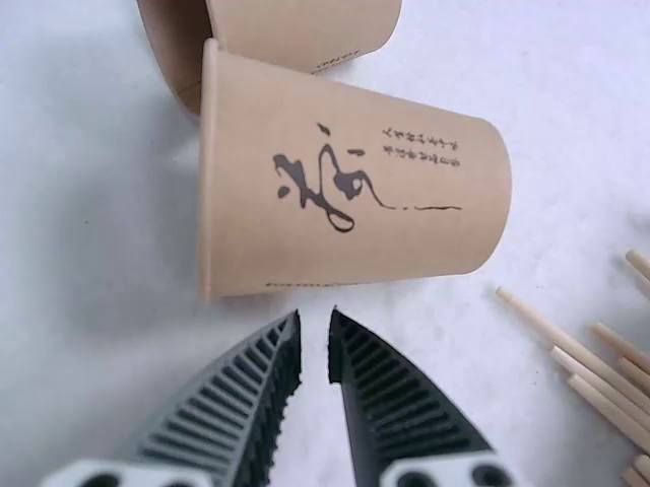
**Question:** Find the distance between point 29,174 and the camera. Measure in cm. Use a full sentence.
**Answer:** From the lens, point 29,174 is about 19.2 centimetres away.

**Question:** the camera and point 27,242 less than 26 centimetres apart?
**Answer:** Yes.

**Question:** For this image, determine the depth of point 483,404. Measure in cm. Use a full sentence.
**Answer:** Seen from the camera, point 483,404 lies at a depth of 16.5 centimetres.

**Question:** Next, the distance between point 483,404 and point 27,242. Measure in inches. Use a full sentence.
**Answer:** The vector from point 483,404 to point 27,242 has a length of 7.2 inches.

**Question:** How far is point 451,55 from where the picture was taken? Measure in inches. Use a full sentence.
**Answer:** Point 451,55 appears at a camera distance of 9.4 inches.

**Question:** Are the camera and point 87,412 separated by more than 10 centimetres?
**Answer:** Yes.

